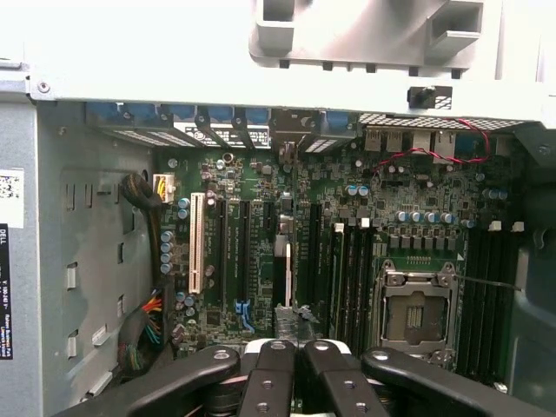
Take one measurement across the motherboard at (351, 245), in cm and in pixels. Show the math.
Physical size ≈ 28.0 cm
Endpoints: (161, 236), (475, 252)
Size in pixels = √((475 − 161)² + (252 − 236)²) = 314 px
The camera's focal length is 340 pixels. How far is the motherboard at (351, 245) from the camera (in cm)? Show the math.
Distance = focal length × physical size ÷ size in pixels = 340 × 28.0 ÷ 314 = 30.3 cm
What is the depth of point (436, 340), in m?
0.311
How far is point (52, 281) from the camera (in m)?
0.167
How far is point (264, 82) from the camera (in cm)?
14.5
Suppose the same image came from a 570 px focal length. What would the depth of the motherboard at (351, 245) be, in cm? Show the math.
Distance = focal length × physical size ÷ size in pixels = 570 × 28.0 ÷ 314 = 50.8 cm
